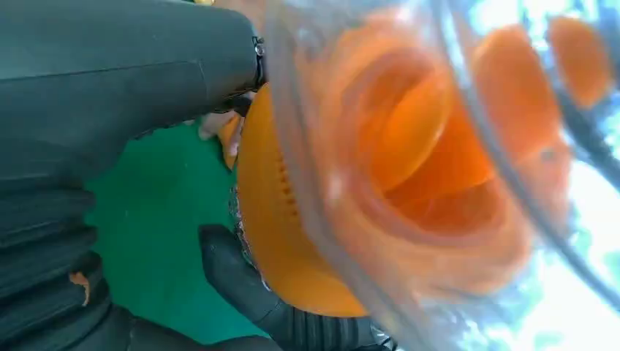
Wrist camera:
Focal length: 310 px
Relative to the camera, pixel (162, 189) sits at a depth of 29.4 centimeters.
From where the picture was taken, pixel (114, 216) is about 25.0 centimeters away.
Looking through the camera, pixel (194, 284) is about 30.6 centimeters away.
In camera coordinates, pixel (172, 216) has a depth of 29.8 centimeters.
Pixel (139, 181) sits 27.4 centimeters from the camera.
From the viewpoint of this photo, pixel (179, 183) is 31.3 centimeters away.
